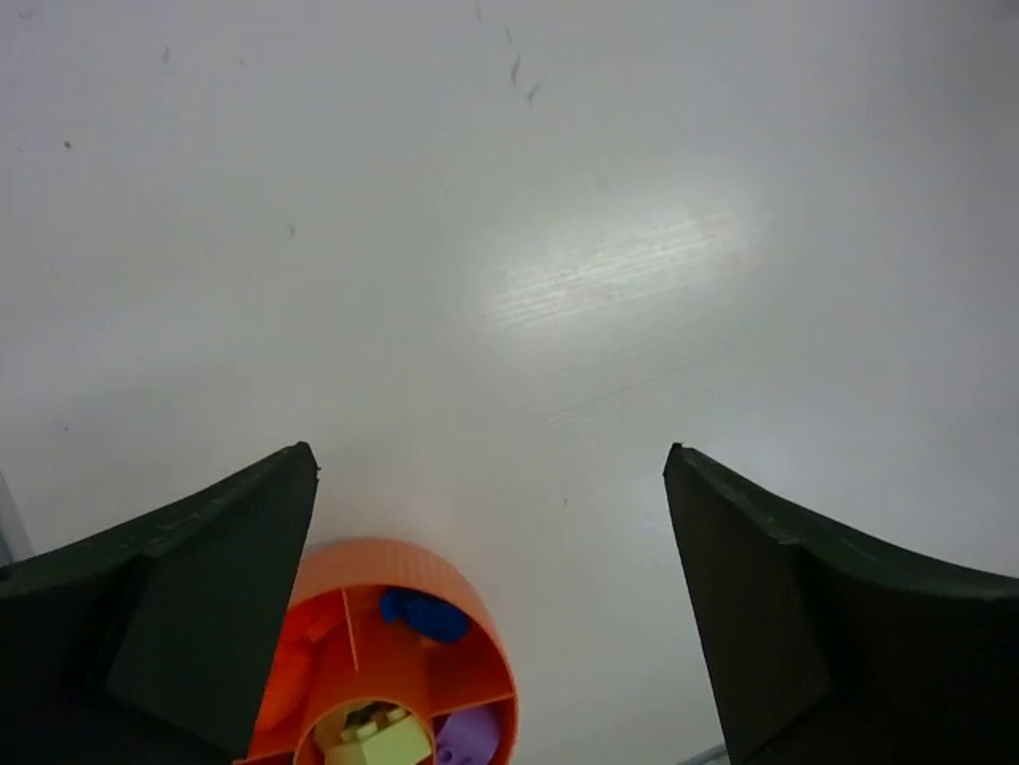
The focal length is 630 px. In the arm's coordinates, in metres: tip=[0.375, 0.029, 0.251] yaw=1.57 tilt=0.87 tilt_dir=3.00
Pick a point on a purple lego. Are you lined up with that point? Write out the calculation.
Purple lego: pixel (468, 737)
Going straight down, the gripper lands at: (438, 410)
Gap right in the picture ≈ 0.010 m
Gap up in the picture ≈ -0.162 m
Picture right, in the arm's axes = (cos(yaw), sin(yaw)) = (cos(1.57), sin(1.57)) = (0.001, 1.000)
Picture up, in the arm's axes = (-sin(yaw), cos(yaw)) = (-1.000, 0.001)
Move = gap right × picture right + gap up × picture up = 0.010 × (0.001, 1.000) + (-0.162) × (-1.000, 0.001) = (0.162, 0.010) m
Goal = tip + move = (0.375, 0.029) + (0.162, 0.010) = (0.537, 0.039) m
Length of the move = √(0.162² + 0.010²) = 0.162 m
Lined up (within 0.02 m)? 0.162 ≥ 0.02, so no
